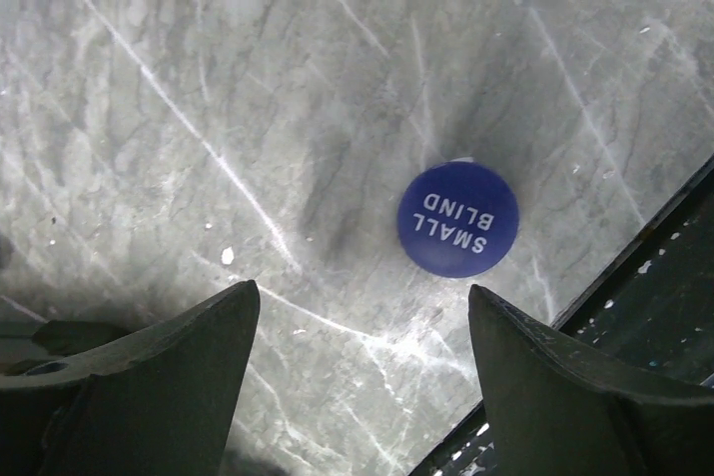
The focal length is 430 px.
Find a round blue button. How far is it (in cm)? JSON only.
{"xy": [458, 209], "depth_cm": 16.8}
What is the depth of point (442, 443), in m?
0.216
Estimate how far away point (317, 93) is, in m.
0.161
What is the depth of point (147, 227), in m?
0.187
